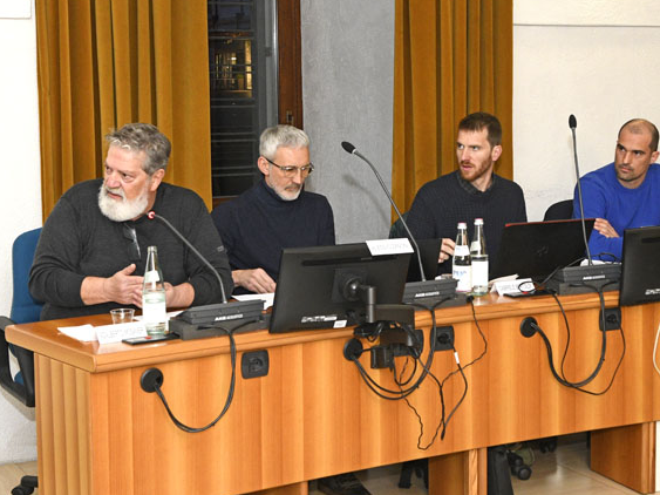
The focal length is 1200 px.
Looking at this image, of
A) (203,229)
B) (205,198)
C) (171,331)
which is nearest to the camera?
(171,331)

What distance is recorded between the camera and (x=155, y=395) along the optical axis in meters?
3.13

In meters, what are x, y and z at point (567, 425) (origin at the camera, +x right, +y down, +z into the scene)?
(0.75, 0.56, 3.77)

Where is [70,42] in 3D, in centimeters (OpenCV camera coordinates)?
(-91, -72, 431)

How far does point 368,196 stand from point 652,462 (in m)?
1.90

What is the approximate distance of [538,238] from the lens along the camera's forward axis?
375 cm

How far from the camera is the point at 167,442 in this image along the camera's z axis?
315cm

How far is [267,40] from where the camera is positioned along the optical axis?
545cm

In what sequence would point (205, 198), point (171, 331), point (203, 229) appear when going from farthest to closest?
point (205, 198) > point (203, 229) > point (171, 331)

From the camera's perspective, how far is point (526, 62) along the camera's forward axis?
5.13m

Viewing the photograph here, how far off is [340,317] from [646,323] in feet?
3.74

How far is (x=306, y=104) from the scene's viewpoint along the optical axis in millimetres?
5540

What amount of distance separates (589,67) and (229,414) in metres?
2.75

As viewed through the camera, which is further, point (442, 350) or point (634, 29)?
point (634, 29)

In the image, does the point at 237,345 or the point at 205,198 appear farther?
the point at 205,198

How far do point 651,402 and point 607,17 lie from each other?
203cm

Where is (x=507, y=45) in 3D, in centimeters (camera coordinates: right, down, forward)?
(75, -86, 502)

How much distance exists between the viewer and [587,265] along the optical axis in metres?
3.86

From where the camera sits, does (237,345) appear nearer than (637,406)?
Yes

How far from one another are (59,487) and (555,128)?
285 cm

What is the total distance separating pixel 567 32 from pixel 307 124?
126 centimetres

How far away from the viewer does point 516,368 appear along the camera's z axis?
145 inches

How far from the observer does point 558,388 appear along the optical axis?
3.75 m
